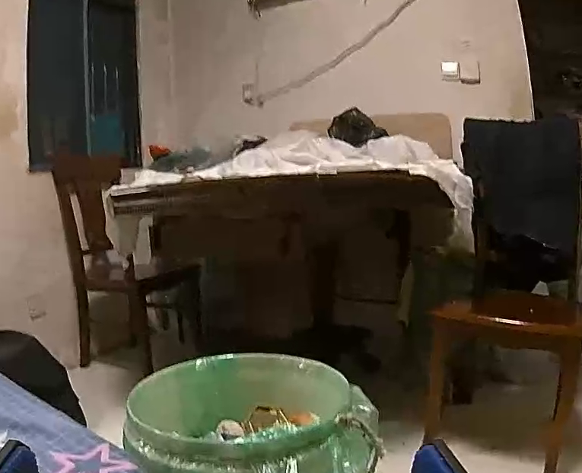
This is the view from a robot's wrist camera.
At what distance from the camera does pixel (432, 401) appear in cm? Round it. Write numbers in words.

one hundred twelve centimetres

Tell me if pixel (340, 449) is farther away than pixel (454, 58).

no

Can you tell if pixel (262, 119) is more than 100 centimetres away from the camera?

yes

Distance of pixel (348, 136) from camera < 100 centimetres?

no

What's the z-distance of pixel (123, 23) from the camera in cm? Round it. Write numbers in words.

two hundred thirty-three centimetres

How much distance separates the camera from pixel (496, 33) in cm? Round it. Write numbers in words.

one hundred seventy-nine centimetres

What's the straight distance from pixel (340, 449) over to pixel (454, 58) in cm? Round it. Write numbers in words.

one hundred ninety-three centimetres

